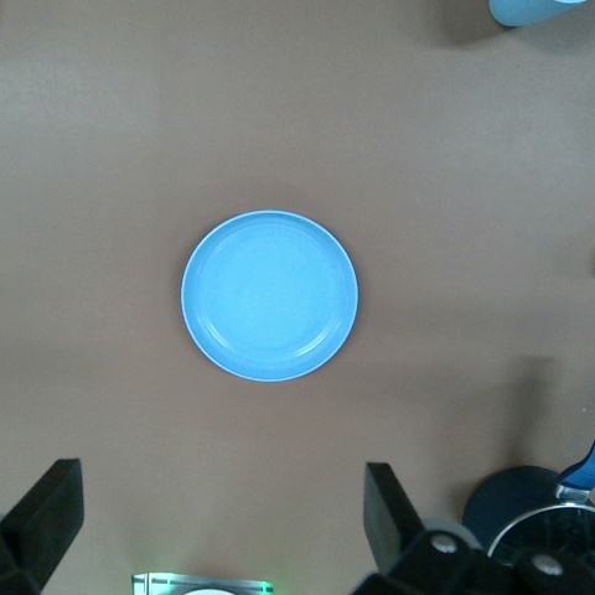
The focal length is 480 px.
[request] Report the distance the blue plate at x=270, y=295 lies ahead of the fingertips along the gripper's heading. Round it.
[reply] 40 cm
[request] pointing line of jaws within 2 cm of the blue plate at x=270, y=295
Answer yes or no.
[reply] no
